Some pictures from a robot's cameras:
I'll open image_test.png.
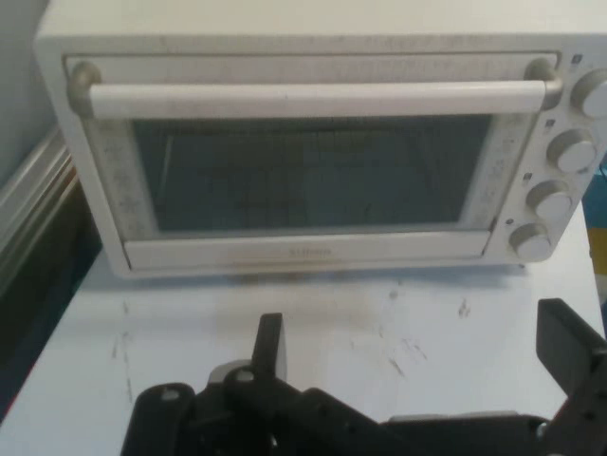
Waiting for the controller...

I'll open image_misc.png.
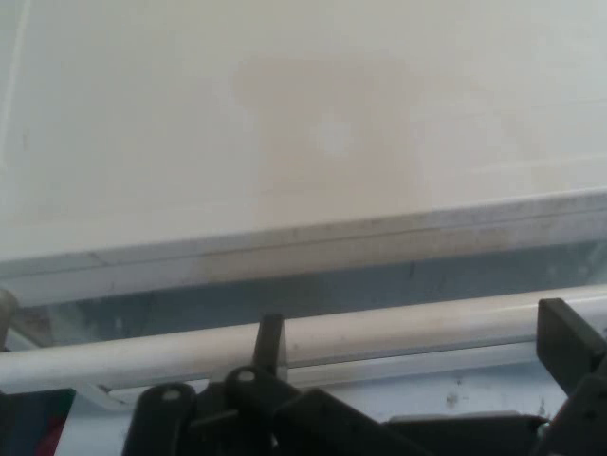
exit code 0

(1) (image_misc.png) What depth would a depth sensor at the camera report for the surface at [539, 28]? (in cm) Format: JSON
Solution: {"answer_cm": 33.0}
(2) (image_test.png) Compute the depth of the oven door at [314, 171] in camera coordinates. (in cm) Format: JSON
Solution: {"answer_cm": 52.6}
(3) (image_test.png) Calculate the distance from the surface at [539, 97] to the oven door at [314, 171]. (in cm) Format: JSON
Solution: {"answer_cm": 19.6}
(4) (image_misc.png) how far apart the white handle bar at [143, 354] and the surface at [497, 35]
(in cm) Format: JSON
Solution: {"answer_cm": 25.7}
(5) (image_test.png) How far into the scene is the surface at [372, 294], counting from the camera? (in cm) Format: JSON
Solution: {"answer_cm": 61.9}
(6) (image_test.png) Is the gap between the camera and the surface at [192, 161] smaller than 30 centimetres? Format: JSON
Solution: {"answer": false}
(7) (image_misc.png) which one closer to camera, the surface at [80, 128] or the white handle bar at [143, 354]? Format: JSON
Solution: {"answer": "white handle bar at [143, 354]"}
